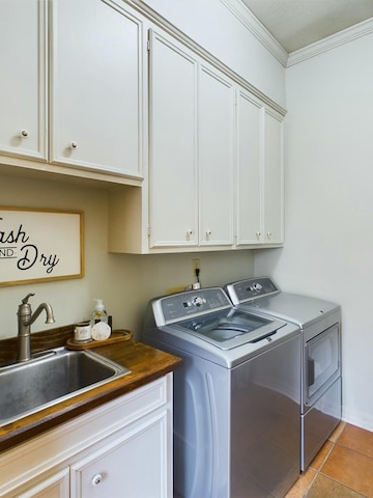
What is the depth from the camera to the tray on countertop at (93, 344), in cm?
134.2
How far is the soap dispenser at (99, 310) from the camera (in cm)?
139.6
